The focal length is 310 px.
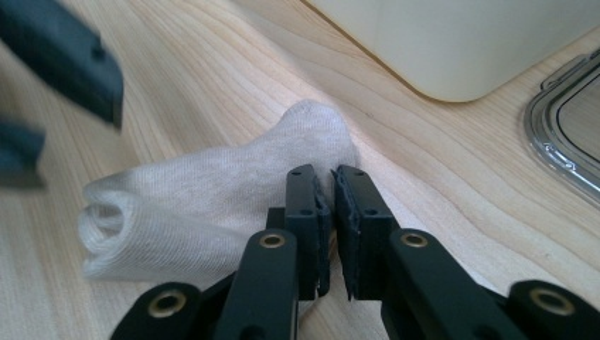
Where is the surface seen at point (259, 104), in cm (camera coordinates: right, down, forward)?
(-2.1, -3.4, 16.0)

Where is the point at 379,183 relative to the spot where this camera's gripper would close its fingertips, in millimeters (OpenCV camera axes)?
(26, -1, 21)

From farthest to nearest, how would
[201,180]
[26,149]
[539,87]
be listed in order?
[539,87], [201,180], [26,149]

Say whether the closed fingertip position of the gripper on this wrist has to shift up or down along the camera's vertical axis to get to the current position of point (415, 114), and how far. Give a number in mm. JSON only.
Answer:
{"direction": "up", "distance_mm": 34}

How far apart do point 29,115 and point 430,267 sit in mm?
200

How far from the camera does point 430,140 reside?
0.476 feet

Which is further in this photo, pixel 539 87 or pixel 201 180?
pixel 539 87

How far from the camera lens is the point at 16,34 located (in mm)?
72

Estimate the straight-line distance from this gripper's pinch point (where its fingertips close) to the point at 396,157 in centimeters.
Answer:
4.7

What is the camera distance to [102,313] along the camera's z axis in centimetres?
10.8

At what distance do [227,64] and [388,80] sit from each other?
91 millimetres

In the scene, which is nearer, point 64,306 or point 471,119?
point 64,306

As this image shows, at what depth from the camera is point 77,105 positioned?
8.7cm

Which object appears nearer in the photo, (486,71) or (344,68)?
(486,71)

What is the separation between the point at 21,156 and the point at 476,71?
0.157m

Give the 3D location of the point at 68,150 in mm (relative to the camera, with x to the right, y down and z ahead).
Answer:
(-111, -9, 146)

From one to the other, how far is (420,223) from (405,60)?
8.2cm

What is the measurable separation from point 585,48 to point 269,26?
184mm

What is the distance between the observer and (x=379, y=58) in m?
0.171

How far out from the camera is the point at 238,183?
0.104 meters

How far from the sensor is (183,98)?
0.163 meters

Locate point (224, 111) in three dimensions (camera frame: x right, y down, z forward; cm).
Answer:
(-3.9, -3.0, 15.8)

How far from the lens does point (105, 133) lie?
0.497ft

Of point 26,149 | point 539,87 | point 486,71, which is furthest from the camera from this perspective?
point 539,87

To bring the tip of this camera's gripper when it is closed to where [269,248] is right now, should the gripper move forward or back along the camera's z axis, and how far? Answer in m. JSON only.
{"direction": "back", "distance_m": 0.048}

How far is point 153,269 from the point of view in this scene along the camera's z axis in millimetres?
82

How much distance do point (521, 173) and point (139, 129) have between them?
0.180 meters
